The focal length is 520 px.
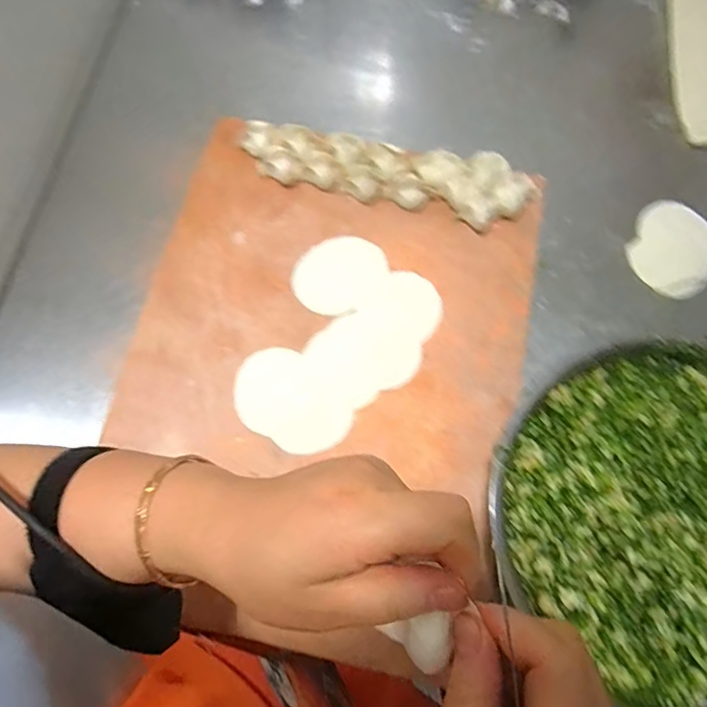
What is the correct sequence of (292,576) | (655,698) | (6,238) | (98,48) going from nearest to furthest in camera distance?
(292,576)
(655,698)
(6,238)
(98,48)

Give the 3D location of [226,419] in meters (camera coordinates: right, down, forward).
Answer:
(-0.113, 0.059, 0.461)

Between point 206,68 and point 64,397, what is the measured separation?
15.49 inches

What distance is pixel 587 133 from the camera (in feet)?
1.878

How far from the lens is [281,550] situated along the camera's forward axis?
0.682 ft

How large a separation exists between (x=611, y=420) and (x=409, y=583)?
26.7 centimetres

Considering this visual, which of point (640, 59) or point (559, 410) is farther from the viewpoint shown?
point (640, 59)

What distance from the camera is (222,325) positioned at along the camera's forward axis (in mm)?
487

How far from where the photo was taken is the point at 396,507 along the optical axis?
207 millimetres

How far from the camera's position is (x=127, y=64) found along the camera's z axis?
0.589m

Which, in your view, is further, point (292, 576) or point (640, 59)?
point (640, 59)

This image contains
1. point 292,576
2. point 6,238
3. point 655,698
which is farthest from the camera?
point 6,238

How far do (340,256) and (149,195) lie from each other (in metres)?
0.212

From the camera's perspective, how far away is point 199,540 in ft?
0.765

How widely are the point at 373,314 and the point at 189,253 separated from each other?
0.191 meters

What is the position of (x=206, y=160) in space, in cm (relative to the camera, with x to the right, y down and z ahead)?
(-15.5, -20.4, 54.9)

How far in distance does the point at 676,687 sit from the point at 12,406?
0.578 metres

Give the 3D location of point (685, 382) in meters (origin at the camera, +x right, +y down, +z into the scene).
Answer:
(0.268, 0.024, 0.420)

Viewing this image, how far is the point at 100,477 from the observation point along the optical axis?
0.276 metres

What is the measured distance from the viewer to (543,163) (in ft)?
1.867

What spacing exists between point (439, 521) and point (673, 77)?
63.4cm

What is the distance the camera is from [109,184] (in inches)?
21.49

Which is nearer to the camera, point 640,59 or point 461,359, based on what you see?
point 461,359
